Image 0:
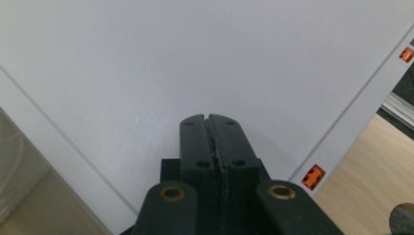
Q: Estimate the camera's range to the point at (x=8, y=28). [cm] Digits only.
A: 13.0
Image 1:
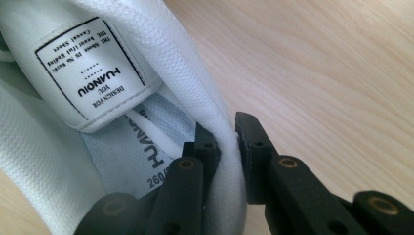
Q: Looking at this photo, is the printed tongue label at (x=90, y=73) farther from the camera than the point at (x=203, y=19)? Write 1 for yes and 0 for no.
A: 0
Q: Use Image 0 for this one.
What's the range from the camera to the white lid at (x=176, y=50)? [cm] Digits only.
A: 14.2
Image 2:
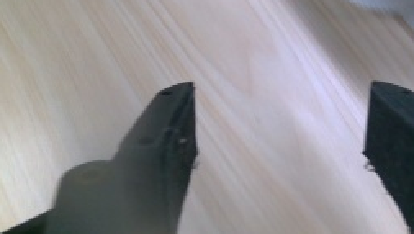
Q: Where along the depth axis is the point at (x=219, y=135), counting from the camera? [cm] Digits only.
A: 17.6
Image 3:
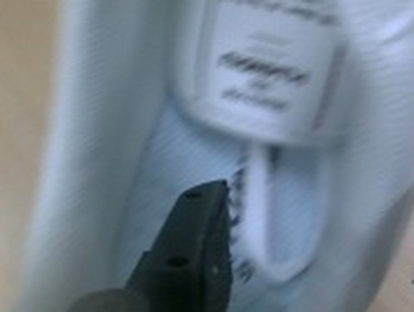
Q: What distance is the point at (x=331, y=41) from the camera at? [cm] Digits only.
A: 12.6
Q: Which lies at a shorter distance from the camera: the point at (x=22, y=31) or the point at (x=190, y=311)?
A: point at (x=190, y=311)
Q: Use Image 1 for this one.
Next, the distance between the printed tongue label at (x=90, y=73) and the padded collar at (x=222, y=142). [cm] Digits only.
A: 8.7
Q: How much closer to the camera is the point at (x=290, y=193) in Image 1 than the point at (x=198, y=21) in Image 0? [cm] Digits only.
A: 9.0
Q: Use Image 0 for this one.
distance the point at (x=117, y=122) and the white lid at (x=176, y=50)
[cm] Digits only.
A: 4.3
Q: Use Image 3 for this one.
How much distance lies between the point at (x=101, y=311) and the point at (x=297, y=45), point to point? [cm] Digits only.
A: 8.7
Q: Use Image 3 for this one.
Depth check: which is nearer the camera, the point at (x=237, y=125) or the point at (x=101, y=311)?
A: point at (x=101, y=311)
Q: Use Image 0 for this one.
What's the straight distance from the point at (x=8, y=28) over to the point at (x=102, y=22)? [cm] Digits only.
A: 4.1
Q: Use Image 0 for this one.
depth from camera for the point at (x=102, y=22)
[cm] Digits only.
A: 13.3
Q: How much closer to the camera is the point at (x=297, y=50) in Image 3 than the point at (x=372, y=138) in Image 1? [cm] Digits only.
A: 6.7
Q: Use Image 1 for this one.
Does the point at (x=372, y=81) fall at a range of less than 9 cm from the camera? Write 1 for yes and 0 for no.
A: 0
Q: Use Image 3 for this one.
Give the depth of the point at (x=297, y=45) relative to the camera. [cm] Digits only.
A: 13.0
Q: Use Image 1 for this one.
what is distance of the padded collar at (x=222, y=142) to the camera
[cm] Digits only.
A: 9.5
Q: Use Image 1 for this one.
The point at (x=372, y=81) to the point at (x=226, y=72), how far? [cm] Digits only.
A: 13.9
